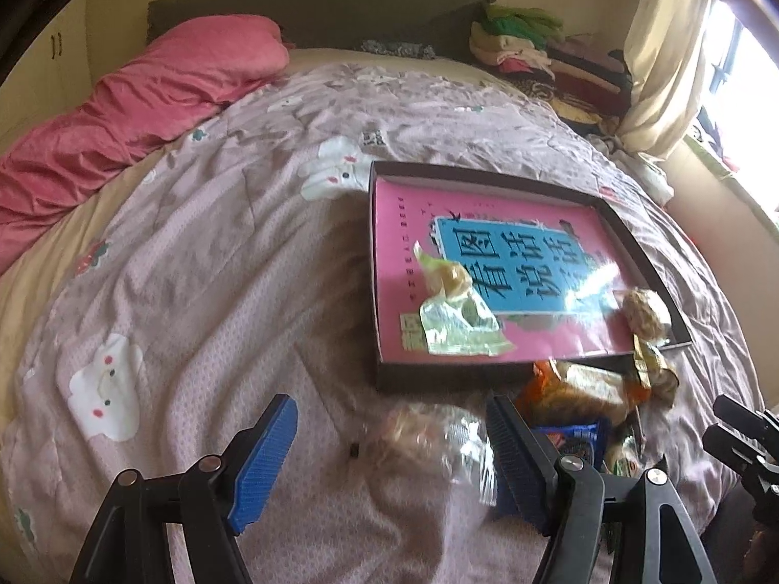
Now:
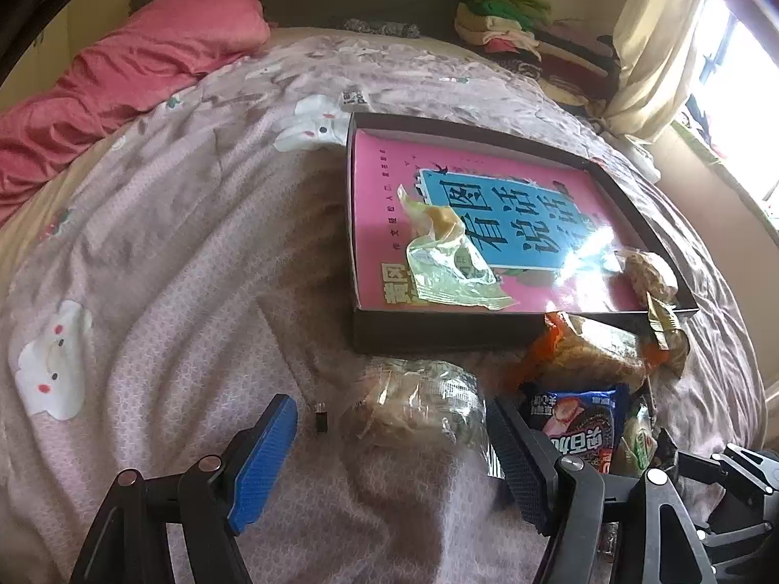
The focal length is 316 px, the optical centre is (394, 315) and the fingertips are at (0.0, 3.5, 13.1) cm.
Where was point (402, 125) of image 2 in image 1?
[418, 172]
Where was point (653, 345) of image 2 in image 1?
[637, 383]
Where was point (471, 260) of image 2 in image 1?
[476, 311]
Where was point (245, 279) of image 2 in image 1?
[284, 328]
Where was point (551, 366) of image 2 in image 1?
[539, 406]
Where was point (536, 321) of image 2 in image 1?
[528, 367]
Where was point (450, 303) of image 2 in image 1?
[455, 354]
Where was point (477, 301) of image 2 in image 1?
[480, 349]
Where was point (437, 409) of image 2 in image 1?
[439, 447]
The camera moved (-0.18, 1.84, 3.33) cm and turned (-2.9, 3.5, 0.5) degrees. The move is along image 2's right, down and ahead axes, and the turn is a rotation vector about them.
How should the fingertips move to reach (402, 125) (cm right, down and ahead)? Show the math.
Match in image 1: (418, 172)
Lens distortion: too large to triangulate
Depth by eye ≈ 26.6 cm
Right of the camera ≈ 0.8 cm
Down from the camera ≈ -18.4 cm
From the fingertips = (right, down, depth) − fingertips = (0.8, -18.4, 26.6) − (0.0, 3.5, 13.1) = (0.8, -21.9, 13.5) cm
Between the fingers? no
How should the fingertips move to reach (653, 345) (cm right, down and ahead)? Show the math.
Match in image 1: (637, 383)
Lens distortion: too large to triangulate
Depth by eye ≈ 14.6 cm
Right of the camera ≈ 16.0 cm
Down from the camera ≈ 1.8 cm
From the fingertips = (right, down, depth) − fingertips = (16.0, 1.8, 14.6) − (0.0, 3.5, 13.1) = (16.0, -1.7, 1.5) cm
Between the fingers? no
